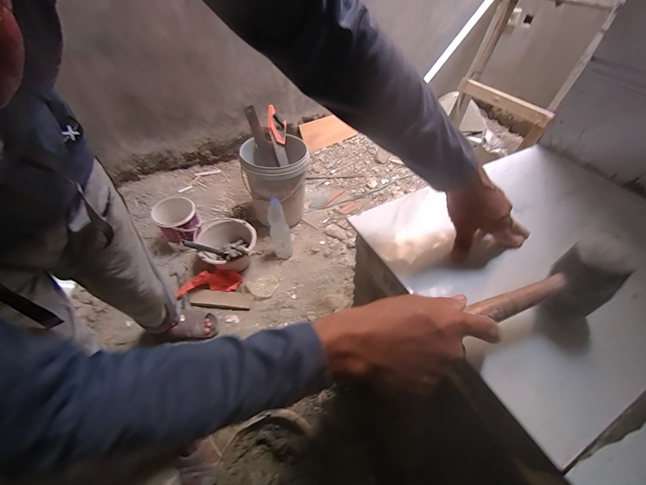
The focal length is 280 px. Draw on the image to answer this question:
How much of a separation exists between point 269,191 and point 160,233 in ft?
2.182

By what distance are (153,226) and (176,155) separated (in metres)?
0.465

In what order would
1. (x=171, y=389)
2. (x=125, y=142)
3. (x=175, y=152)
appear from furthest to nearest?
1. (x=175, y=152)
2. (x=125, y=142)
3. (x=171, y=389)

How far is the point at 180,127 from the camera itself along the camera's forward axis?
5.077 feet

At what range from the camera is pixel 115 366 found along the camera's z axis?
21.9 cm

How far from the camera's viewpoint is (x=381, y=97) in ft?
0.978

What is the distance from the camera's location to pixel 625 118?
501 mm

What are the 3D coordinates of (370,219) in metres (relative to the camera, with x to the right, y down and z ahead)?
(0.081, -0.039, 0.477)

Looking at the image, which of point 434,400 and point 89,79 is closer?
point 434,400

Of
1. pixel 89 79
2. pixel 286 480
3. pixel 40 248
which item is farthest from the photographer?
pixel 89 79

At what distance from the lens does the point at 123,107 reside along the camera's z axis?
1.383 m

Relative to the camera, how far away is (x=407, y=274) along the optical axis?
40.0 cm

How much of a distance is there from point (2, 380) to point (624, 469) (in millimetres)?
500

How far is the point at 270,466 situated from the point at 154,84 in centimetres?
165.8

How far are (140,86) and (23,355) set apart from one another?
5.183ft

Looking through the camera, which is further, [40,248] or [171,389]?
[40,248]

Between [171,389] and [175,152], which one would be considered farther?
[175,152]

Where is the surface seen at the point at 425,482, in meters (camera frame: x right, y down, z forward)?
(0.292, 0.681, 0.798)

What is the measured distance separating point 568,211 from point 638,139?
0.559ft

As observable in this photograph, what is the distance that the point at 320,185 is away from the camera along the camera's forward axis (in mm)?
1763

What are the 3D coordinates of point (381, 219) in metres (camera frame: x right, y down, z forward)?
(0.101, -0.039, 0.480)

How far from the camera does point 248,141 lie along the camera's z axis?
1.373 metres

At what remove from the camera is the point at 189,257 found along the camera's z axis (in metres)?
1.387
